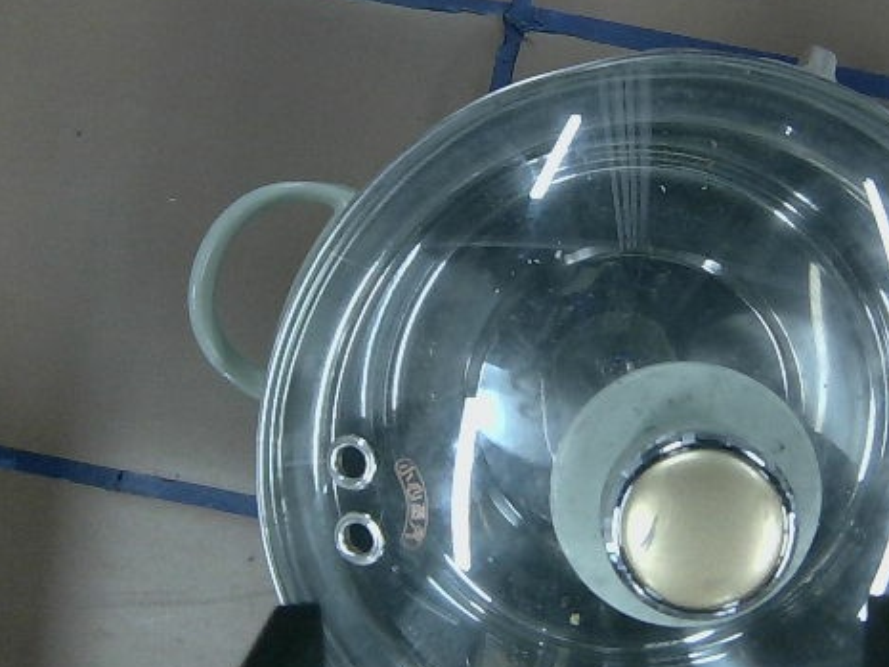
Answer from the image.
> Do I correct left or right to get aligned with the knob located at (702, 520)? Reply in plain English.
Relative to the end effector, the knob located at (702, 520) falls on the right.
